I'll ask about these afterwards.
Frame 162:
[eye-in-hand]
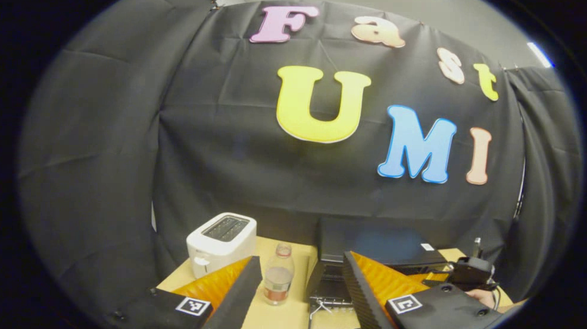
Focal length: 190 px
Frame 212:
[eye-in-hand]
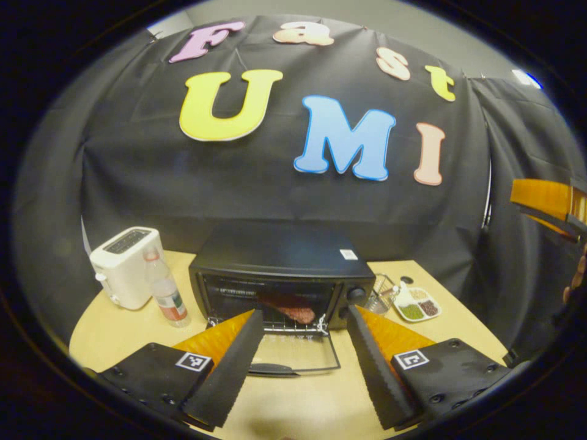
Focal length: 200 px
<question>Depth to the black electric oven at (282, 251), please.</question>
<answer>40.8 cm</answer>
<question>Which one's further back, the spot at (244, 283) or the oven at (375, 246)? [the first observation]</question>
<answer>the oven at (375, 246)</answer>
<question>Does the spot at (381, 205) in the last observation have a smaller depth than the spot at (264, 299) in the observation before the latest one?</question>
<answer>no</answer>
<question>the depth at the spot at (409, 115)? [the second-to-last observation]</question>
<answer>63.4 cm</answer>
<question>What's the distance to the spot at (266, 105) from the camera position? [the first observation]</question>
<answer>68.4 cm</answer>
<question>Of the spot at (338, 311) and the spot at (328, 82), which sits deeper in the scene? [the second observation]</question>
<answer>the spot at (328, 82)</answer>
